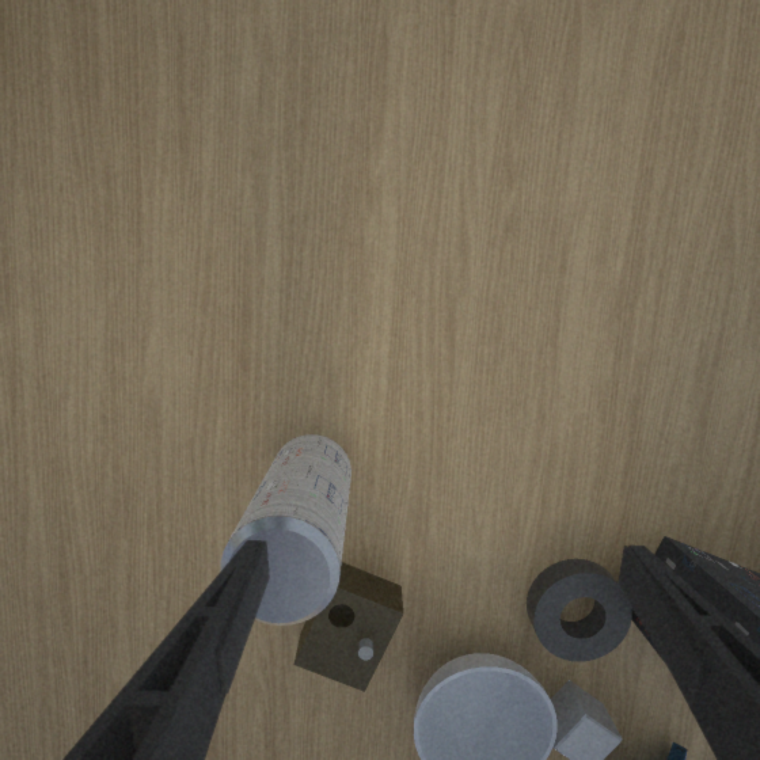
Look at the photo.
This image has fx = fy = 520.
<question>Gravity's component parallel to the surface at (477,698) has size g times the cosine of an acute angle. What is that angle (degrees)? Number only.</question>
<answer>90</answer>
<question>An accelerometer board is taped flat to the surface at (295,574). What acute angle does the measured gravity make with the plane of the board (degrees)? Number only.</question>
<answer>90</answer>
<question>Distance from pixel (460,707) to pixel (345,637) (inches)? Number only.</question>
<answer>5</answer>
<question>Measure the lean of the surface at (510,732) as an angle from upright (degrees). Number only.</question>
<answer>40</answer>
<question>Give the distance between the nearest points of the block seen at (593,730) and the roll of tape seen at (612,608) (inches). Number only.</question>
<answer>1</answer>
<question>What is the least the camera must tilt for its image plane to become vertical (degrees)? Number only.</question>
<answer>80</answer>
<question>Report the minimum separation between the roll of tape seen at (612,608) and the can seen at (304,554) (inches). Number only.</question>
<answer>6</answer>
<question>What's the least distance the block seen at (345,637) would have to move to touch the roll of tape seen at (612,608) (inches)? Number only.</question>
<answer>4</answer>
